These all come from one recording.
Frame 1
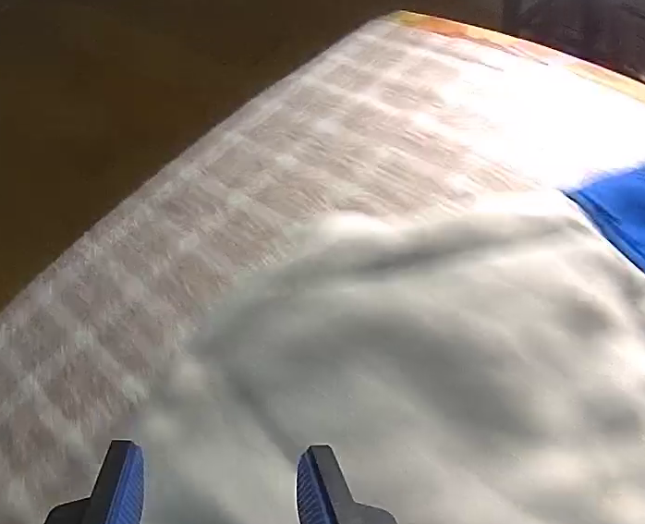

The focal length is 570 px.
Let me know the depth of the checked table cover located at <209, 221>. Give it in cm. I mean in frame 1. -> Approximately 32.6 cm.
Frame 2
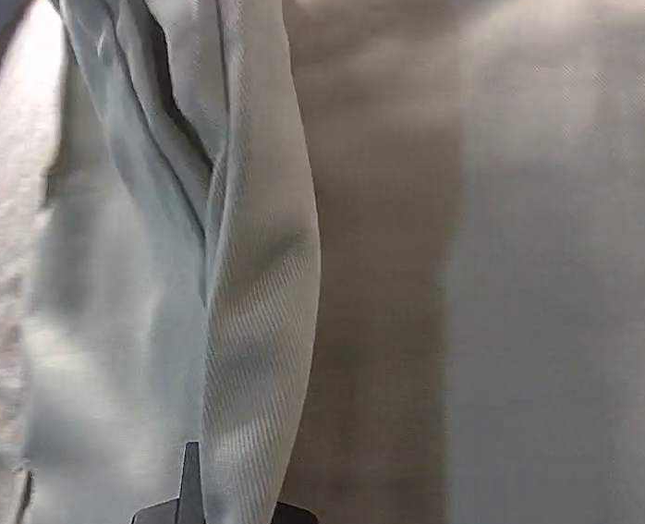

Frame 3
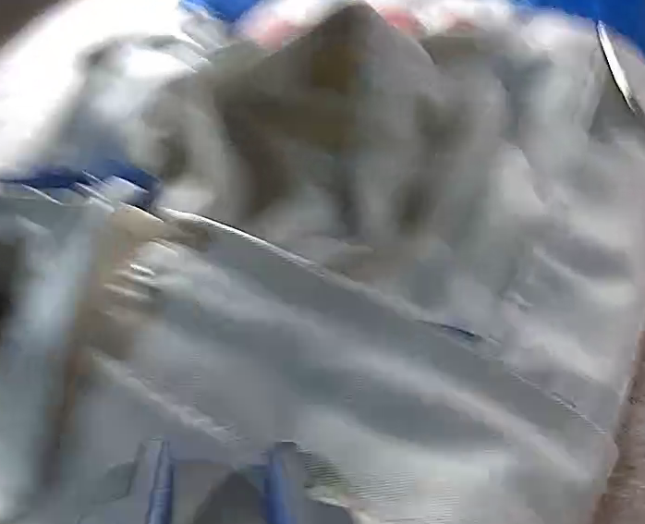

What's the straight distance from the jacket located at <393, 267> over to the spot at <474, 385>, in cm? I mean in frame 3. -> It's about 5.1 cm.
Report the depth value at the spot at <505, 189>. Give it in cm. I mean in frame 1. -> It's roughly 30.6 cm from the lens.
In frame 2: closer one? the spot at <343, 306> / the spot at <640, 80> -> Pretty sure it's the spot at <640, 80>.
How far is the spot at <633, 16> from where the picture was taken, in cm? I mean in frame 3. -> Roughly 22.3 cm.
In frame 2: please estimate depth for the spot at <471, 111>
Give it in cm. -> Around 12.5 cm.
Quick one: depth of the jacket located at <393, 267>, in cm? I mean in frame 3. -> Maybe 16.9 cm.
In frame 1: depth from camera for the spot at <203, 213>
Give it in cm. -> 33.1 cm.
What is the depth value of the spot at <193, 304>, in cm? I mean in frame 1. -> 28.6 cm from the camera.
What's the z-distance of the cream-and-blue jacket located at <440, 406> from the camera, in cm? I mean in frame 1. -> It's roughly 21.1 cm from the lens.
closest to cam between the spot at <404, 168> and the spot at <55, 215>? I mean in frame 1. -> It looks like the spot at <404, 168> is nearer.
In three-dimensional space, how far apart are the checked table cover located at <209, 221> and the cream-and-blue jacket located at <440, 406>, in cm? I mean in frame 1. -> Roughly 17.8 cm.
